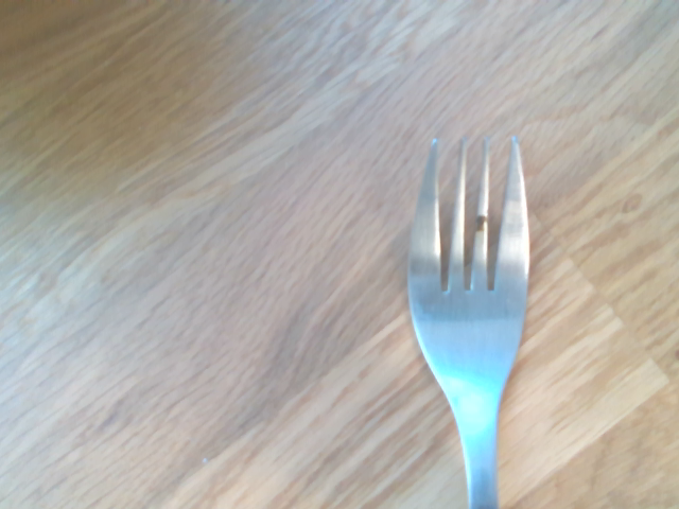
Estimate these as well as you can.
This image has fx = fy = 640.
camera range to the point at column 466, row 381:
146 millimetres
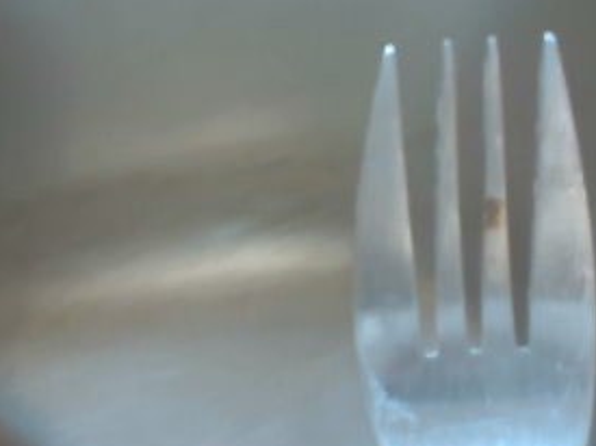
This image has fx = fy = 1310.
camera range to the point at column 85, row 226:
399 millimetres
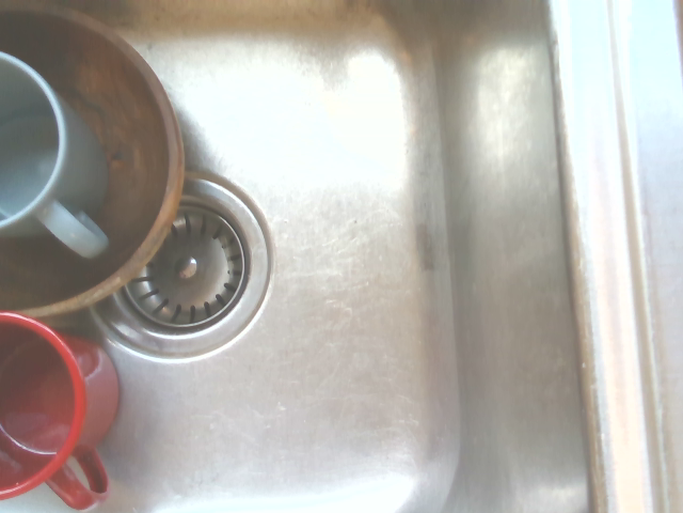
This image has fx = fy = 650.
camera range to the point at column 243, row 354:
382 millimetres
